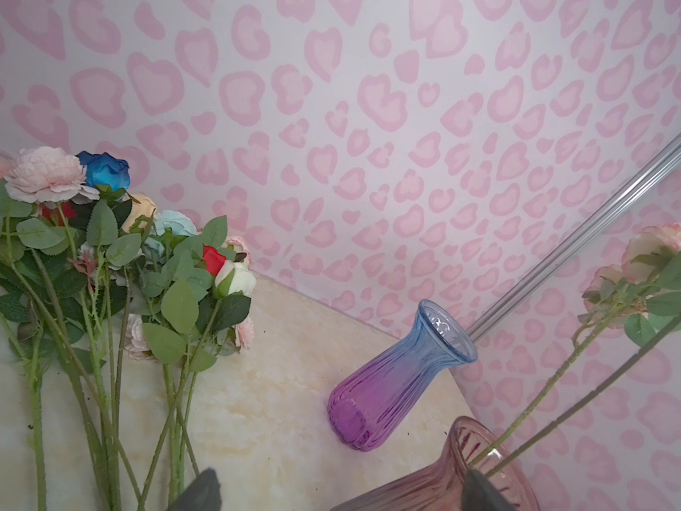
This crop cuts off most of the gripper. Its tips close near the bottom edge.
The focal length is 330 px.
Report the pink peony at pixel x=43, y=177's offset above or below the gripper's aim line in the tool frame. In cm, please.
3.9 centimeters up
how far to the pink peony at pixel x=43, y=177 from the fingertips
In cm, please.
About 41.0 centimeters
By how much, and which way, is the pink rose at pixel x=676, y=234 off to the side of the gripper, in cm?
34.6 centimeters right
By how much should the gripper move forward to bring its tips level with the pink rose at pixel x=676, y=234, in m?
About 0.262 meters
